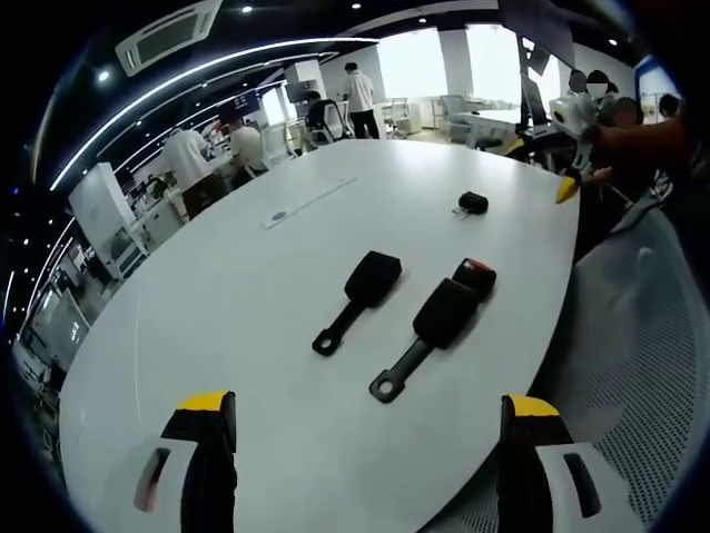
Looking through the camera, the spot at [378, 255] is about 12.5 inches away.
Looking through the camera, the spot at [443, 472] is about 5.4 inches away.
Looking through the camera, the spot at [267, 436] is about 7.6 inches away.
